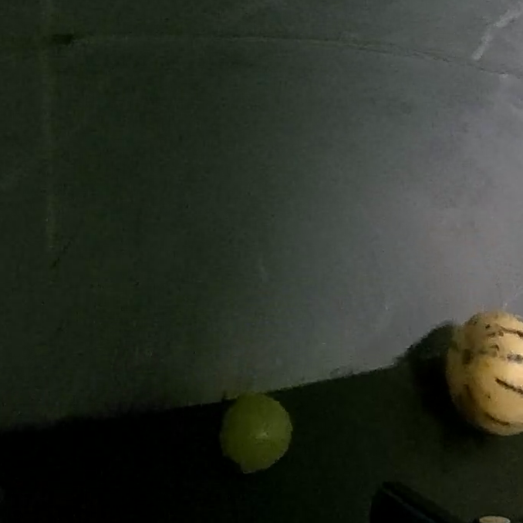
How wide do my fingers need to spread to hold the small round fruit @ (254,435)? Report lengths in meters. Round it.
Best guess: 0.03 meters.
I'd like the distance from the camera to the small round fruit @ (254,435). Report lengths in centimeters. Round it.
Depth: 20 centimeters.
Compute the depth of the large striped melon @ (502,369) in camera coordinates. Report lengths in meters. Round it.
It's 0.20 meters away.
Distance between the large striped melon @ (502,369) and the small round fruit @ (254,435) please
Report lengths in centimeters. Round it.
About 10 centimeters.
